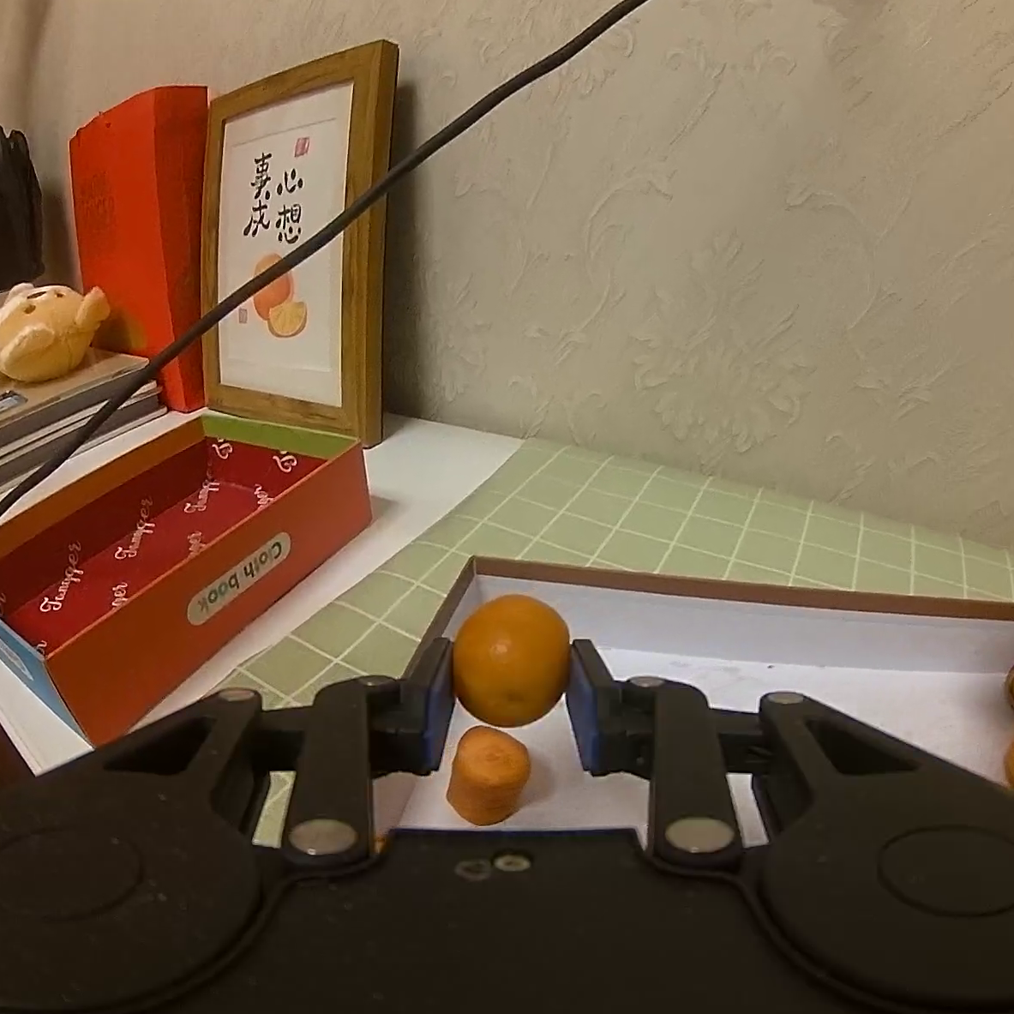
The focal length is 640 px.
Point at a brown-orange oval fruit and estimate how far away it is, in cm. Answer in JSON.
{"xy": [512, 642], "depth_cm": 14.5}
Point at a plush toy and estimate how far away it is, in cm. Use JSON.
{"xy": [40, 333], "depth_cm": 54.4}
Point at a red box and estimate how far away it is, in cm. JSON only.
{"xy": [141, 155], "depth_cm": 52.5}
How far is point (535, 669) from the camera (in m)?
0.143
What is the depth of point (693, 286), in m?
0.436
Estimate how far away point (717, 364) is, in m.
0.453
